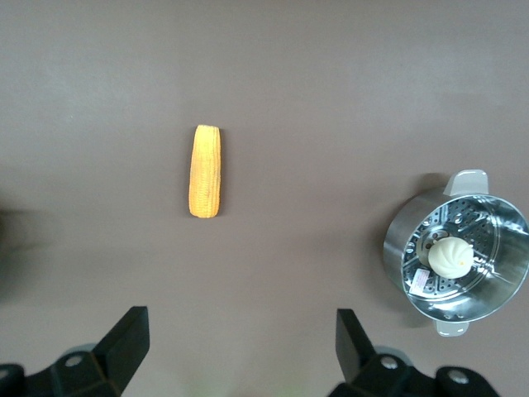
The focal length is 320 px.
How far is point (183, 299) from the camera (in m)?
0.61
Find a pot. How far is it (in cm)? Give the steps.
Location: (461, 211)
Edge pixels: (414, 196), (504, 303)
Size in the image = sqrt((504 - 414)^2 + (303 - 196)^2) = 140 px
True size: about 25.0 cm
Distance = focal length * true size / size in the image = 320 * 25.0 / 140 = 57.1 cm
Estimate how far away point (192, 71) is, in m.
0.52
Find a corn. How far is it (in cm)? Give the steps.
Location: (204, 175)
Edge pixels: (203, 218), (207, 126)
Size in the image = sqrt((207 - 203)^2 + (218 - 126)^2) = 92 px
True size: about 15.1 cm
Distance = focal length * true size / size in the image = 320 * 15.1 / 92 = 52.5 cm
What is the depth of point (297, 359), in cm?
65.6
